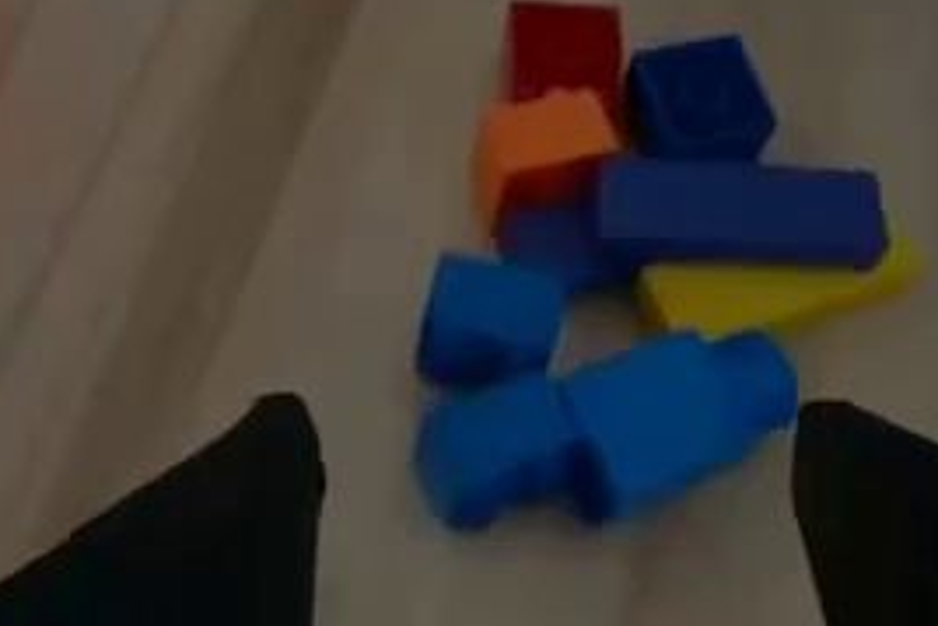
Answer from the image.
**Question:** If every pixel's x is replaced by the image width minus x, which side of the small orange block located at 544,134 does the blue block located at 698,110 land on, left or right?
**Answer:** left

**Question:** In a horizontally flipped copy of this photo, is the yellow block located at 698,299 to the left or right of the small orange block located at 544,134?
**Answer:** left

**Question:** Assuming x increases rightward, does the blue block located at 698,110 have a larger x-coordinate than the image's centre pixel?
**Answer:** yes

